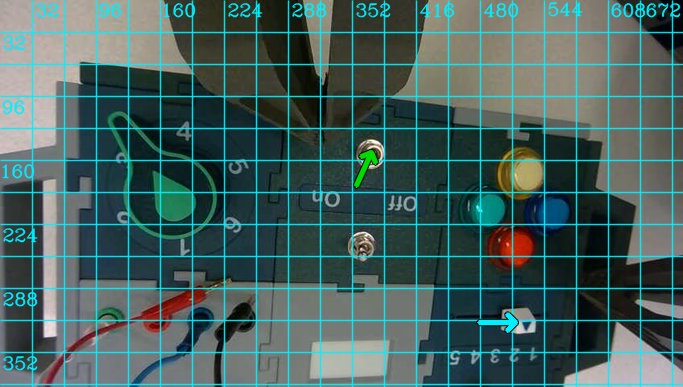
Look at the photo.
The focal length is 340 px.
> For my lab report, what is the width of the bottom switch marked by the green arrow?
0.017 m
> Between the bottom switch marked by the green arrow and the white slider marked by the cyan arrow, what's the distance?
0.140 m
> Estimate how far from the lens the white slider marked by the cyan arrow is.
0.214 m
